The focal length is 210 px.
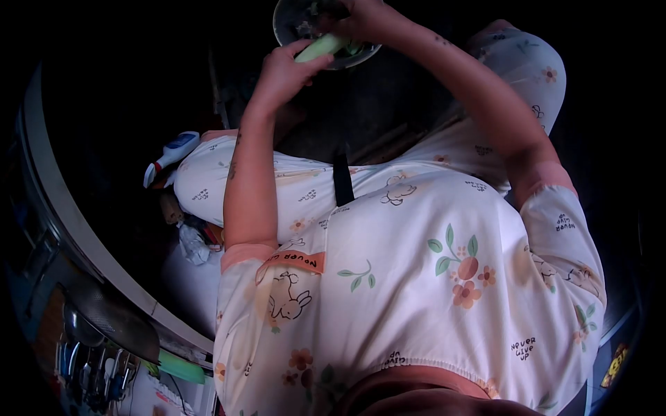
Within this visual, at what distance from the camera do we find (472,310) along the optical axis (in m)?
0.12

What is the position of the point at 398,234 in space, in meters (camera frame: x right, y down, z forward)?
(0.065, 0.017, 0.194)

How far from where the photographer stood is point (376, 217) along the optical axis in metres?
0.21

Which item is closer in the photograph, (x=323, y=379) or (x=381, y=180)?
(x=323, y=379)

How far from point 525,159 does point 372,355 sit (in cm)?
26.2

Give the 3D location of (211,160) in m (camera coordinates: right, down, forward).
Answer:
(-0.195, -0.094, 0.310)

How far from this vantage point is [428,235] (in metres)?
0.17

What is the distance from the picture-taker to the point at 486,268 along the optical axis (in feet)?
0.42

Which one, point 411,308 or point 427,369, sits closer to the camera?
point 427,369

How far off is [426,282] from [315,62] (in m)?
0.30

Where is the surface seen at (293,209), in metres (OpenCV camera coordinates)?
(-0.062, -0.013, 0.378)

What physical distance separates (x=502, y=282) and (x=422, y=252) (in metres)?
0.08

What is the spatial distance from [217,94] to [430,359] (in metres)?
0.72

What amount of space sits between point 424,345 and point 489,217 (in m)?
0.11

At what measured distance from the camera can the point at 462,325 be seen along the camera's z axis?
0.12 metres

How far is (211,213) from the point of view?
0.33 metres

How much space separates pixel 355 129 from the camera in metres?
0.70

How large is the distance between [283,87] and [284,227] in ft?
0.79

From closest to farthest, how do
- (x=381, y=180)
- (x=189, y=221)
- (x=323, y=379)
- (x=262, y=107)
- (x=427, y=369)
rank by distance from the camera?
(x=427, y=369) → (x=323, y=379) → (x=262, y=107) → (x=381, y=180) → (x=189, y=221)

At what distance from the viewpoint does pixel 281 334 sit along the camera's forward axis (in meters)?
0.17

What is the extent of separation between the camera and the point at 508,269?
0.411ft

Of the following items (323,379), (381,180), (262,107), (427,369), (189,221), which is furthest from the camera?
(189,221)

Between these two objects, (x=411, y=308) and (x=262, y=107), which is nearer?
(x=411, y=308)
